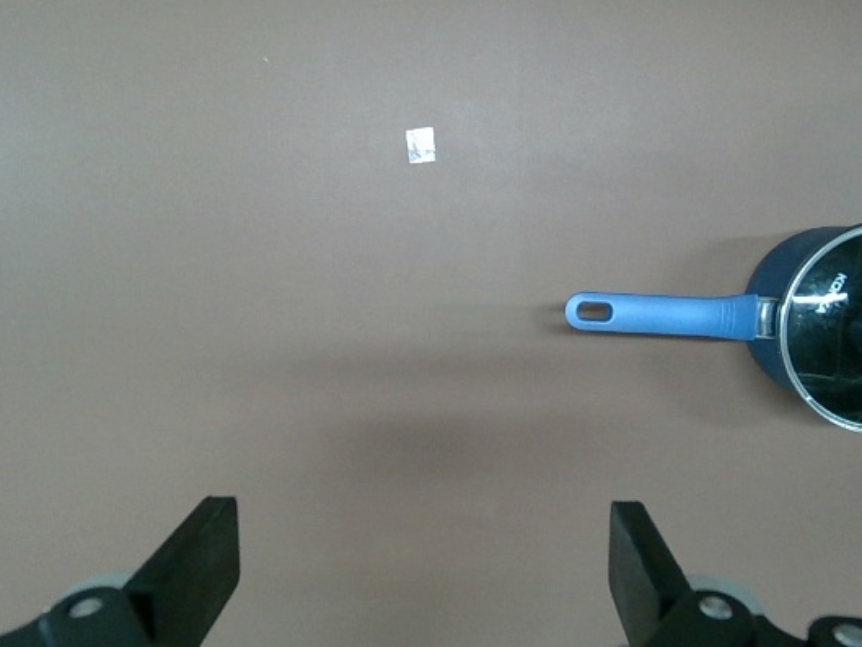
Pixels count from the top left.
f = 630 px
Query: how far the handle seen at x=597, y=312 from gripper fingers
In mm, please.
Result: around 367 millimetres
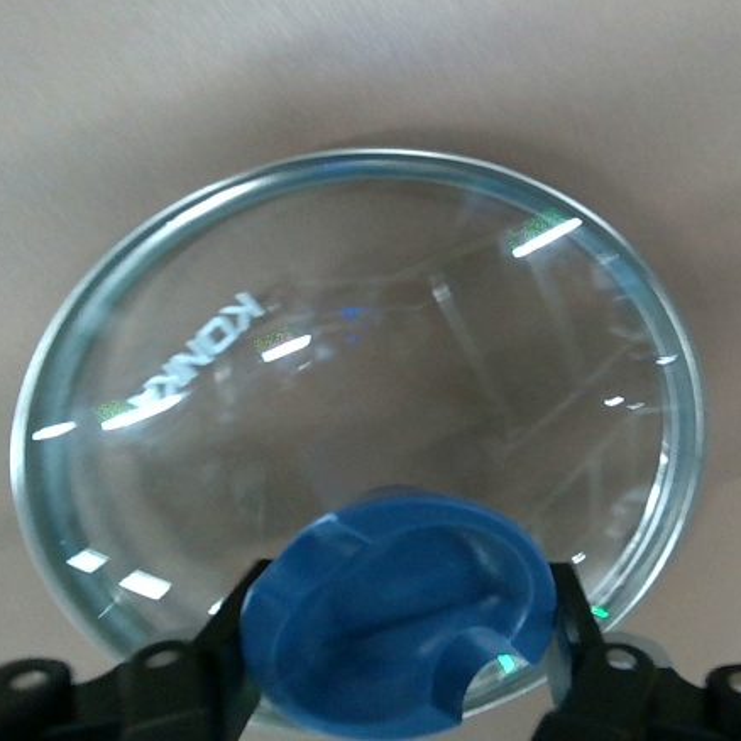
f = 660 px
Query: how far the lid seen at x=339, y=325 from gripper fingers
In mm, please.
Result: around 69 millimetres
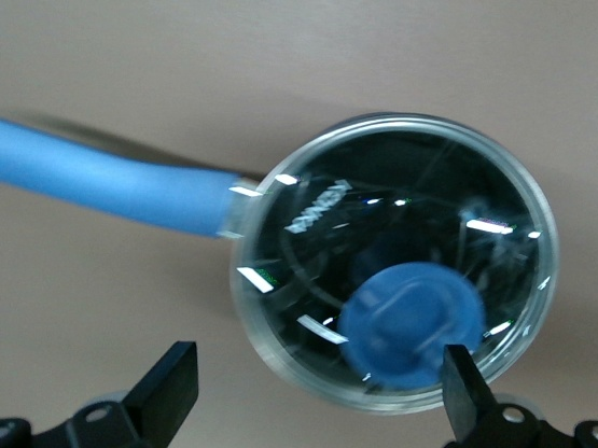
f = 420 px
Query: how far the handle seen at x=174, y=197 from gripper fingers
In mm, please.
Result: around 112 millimetres
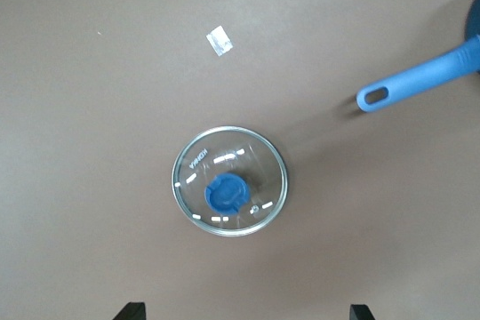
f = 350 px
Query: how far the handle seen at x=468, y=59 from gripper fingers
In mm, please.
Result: around 386 millimetres
